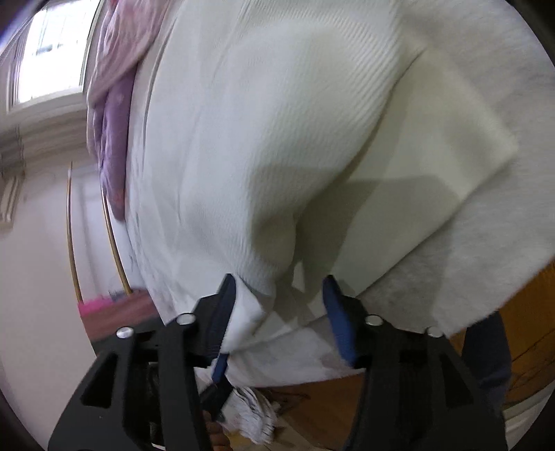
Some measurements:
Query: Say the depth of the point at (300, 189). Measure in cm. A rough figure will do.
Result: roughly 10 centimeters
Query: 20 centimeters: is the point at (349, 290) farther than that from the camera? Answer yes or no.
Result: no
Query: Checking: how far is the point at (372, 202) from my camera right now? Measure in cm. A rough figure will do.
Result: roughly 10 centimeters
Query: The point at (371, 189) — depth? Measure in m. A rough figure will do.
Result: roughly 0.10 meters
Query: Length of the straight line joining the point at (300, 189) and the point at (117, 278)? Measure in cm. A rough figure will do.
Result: roughly 220 centimeters
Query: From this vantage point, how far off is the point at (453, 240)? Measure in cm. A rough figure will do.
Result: roughly 7 centimeters
